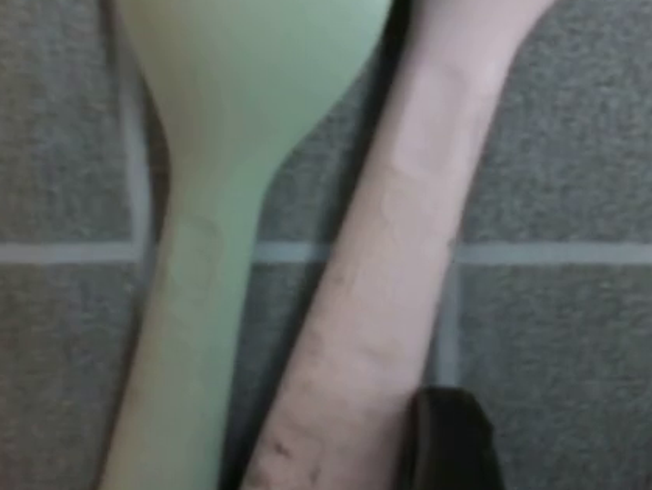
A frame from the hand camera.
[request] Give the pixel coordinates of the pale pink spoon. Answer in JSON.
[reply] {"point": [436, 120]}
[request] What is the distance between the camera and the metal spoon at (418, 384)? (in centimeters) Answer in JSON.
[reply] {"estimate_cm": null}
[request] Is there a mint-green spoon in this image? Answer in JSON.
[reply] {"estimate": true}
